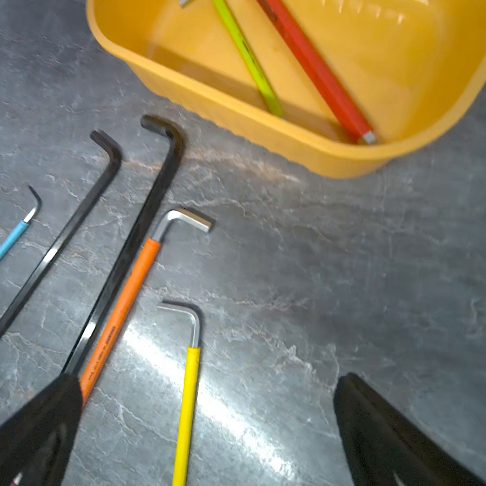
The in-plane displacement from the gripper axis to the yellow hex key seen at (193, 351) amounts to 0.3 in left and 2.7 in down.
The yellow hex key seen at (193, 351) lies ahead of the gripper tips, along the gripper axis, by 3.2 in.
